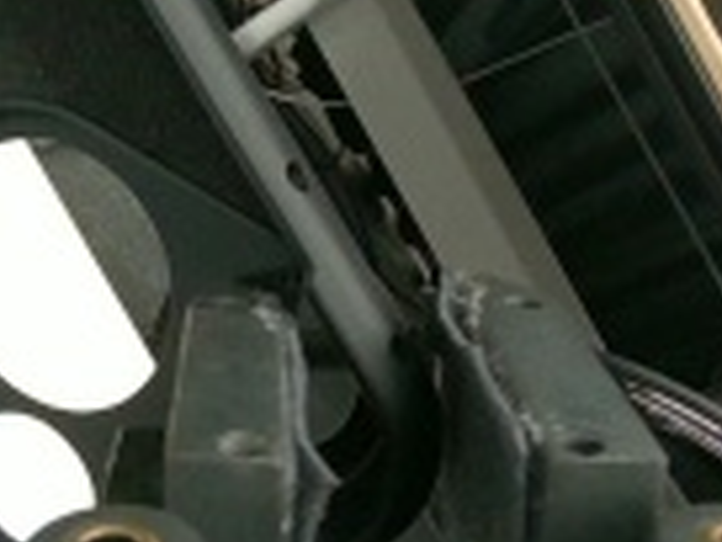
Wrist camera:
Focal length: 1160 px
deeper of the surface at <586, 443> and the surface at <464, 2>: the surface at <464, 2>
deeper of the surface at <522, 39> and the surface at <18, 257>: the surface at <522, 39>
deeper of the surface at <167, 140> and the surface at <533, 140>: the surface at <533, 140>
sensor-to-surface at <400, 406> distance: 9.3 cm
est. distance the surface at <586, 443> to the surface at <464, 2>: 167.4 cm
